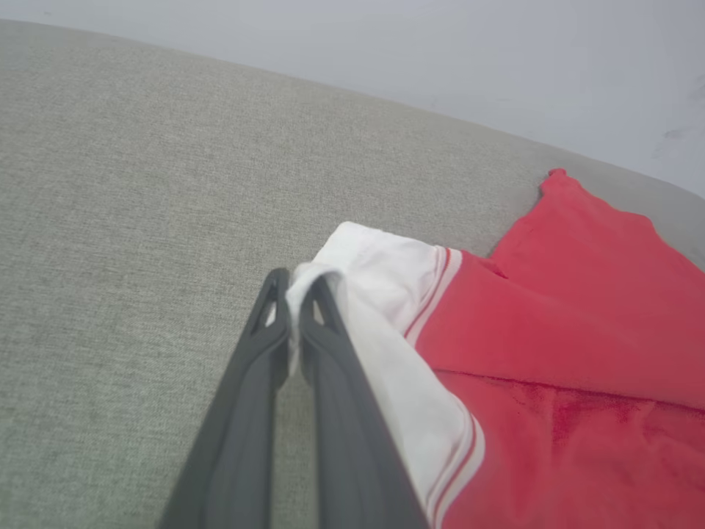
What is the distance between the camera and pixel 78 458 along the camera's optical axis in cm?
12.5

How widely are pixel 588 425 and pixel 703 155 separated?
875 mm

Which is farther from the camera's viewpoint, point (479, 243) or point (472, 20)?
point (472, 20)

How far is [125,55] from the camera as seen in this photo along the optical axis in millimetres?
312

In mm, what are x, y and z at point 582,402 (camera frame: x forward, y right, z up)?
(217, 129, -78)

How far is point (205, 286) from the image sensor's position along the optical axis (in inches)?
7.12

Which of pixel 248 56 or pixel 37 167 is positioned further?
pixel 248 56

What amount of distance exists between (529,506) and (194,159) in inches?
10.59

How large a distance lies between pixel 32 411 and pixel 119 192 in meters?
0.126

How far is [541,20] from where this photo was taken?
1.829 feet

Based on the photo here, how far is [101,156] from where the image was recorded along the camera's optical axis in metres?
0.211

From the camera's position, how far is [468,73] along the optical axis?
60.6 centimetres

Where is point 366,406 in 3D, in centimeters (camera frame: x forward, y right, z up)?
(6.6, 0.2, -2.6)

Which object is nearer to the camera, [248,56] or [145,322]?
[145,322]

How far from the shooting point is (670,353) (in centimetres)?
25.5

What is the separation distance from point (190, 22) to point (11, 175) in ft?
1.482

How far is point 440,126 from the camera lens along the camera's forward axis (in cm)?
40.9
